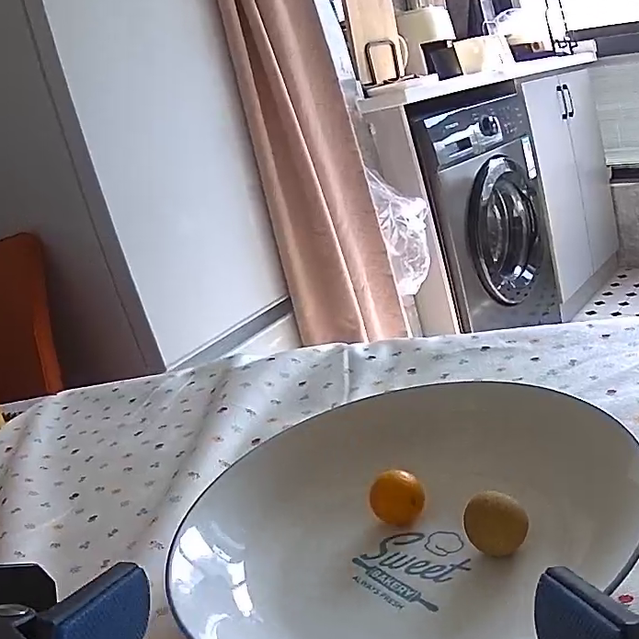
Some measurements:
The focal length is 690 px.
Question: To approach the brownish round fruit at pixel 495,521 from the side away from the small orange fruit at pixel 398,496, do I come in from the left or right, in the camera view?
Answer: right

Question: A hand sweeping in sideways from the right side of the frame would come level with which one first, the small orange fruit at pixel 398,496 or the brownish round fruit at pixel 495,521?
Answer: the brownish round fruit

